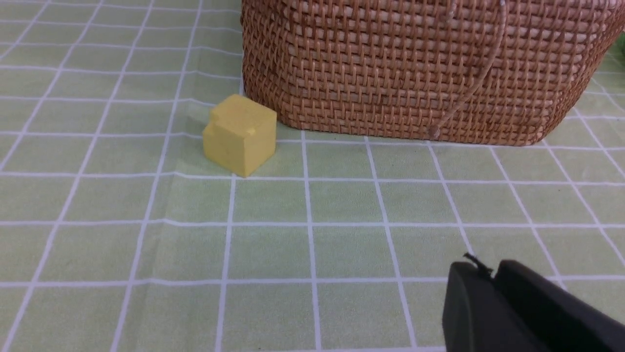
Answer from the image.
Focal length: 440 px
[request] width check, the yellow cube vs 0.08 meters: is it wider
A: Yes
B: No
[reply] B: No
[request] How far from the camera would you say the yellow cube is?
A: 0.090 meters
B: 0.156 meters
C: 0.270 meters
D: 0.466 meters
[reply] C: 0.270 meters
